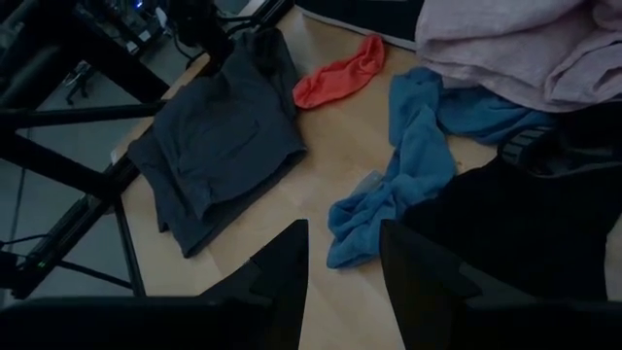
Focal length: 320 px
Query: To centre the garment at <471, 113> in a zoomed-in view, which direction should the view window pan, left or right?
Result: right
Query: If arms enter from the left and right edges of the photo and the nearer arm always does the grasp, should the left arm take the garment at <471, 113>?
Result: no
